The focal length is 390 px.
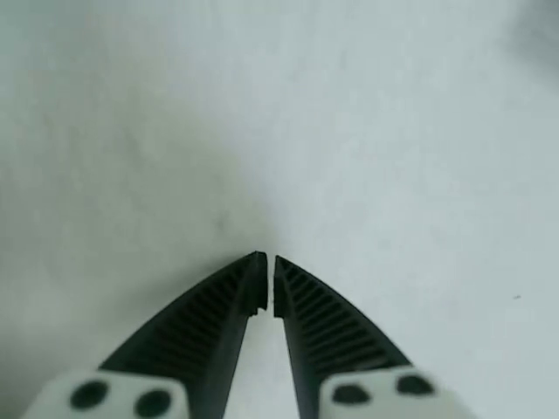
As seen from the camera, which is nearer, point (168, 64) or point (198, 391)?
point (198, 391)

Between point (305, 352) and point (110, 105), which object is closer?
point (305, 352)

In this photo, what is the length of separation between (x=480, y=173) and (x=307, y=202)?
0.059 metres

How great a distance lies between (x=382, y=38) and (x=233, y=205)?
0.070 meters

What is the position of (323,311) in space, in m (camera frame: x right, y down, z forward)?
(0.009, 0.026, 0.101)

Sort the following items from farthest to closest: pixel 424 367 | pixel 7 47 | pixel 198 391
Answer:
pixel 424 367 → pixel 7 47 → pixel 198 391

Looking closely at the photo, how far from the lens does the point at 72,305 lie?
0.123 m

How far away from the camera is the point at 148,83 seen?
119mm

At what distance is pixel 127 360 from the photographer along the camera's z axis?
83 mm

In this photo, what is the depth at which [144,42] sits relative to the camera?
0.385 feet

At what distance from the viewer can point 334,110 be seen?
0.125 m

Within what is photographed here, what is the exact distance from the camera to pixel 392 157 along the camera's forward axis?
0.129 meters

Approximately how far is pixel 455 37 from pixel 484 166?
43 millimetres

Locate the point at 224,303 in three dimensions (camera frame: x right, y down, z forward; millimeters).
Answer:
(-17, 25, 104)

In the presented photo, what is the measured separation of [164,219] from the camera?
123 mm

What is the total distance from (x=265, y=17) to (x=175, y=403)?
10.6 cm

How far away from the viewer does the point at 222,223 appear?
0.125 m

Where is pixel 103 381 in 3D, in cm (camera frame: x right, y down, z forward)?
(-3.5, 3.2, 7.5)

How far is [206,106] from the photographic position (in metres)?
0.121

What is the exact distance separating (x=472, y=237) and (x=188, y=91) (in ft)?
0.344

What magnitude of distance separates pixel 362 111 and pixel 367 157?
0.048ft

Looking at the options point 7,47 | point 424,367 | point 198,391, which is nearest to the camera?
point 198,391
